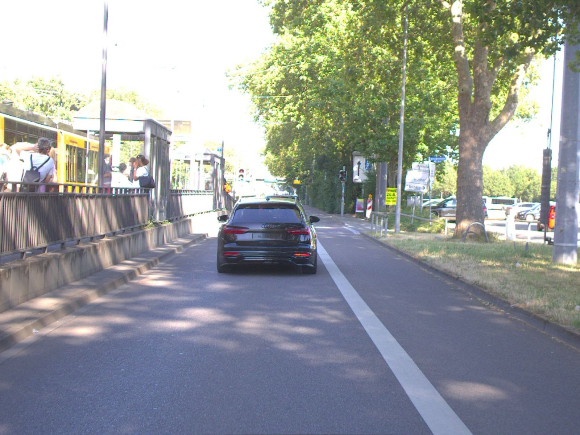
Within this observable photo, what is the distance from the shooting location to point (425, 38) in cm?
4824

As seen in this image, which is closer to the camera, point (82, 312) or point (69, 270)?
point (82, 312)

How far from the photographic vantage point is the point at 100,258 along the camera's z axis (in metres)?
20.2

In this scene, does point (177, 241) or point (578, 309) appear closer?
point (578, 309)

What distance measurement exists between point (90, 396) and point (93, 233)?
11293 mm

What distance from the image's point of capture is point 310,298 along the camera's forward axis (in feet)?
57.9

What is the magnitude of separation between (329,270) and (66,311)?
9915 millimetres

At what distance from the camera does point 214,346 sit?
12.1 m

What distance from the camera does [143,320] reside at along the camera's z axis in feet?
47.1

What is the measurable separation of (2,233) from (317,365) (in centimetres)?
466

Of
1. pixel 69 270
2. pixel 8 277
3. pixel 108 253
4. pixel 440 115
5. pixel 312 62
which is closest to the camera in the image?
pixel 8 277

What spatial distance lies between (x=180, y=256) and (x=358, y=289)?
9407 mm

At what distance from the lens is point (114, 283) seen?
18.6 m

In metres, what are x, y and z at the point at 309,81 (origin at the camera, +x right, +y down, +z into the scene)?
(1.19, -8.52, 77.99)

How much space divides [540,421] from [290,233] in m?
13.3

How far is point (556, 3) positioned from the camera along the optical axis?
21226 millimetres

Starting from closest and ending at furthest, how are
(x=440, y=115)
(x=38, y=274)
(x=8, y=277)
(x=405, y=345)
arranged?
(x=405, y=345)
(x=8, y=277)
(x=38, y=274)
(x=440, y=115)

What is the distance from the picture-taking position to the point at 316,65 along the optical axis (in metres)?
74.0

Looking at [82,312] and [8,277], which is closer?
[8,277]

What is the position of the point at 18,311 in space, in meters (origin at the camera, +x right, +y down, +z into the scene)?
(-3.00, 1.04, 13.74)

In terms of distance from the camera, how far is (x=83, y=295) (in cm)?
1616

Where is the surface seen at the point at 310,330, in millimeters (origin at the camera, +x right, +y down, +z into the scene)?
(225, 1223, 13527)

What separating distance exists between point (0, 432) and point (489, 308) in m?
9.99
